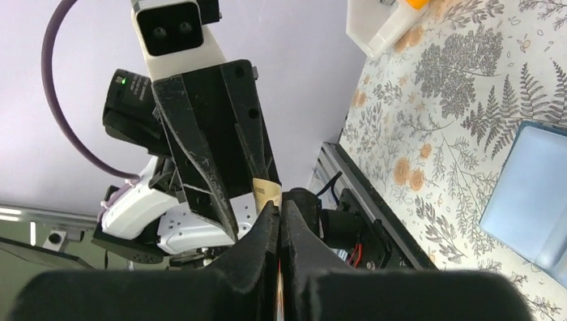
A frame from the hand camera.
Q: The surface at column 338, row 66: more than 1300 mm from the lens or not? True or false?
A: False.
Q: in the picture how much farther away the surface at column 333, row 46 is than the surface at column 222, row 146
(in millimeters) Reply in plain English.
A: The range offset of the surface at column 333, row 46 beyond the surface at column 222, row 146 is 483 mm.
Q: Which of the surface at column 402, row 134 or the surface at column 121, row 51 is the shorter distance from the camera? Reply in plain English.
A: Out of the surface at column 402, row 134 and the surface at column 121, row 51, closest to the camera is the surface at column 402, row 134.
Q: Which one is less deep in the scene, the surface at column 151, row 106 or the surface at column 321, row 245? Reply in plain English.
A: The surface at column 151, row 106 and the surface at column 321, row 245 differ in depth, and the closer of them is the surface at column 321, row 245.
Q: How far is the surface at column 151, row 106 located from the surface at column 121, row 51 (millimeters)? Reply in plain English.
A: The segment joining the surface at column 151, row 106 and the surface at column 121, row 51 has a length of 448 mm.
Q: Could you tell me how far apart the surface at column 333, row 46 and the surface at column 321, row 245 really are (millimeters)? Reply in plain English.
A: Taking depth into account, the surface at column 333, row 46 and the surface at column 321, row 245 are 709 mm apart.
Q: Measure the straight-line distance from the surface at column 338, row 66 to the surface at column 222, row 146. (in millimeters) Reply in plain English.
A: Measured in 3D, the distance from the surface at column 338, row 66 to the surface at column 222, row 146 is 564 mm.
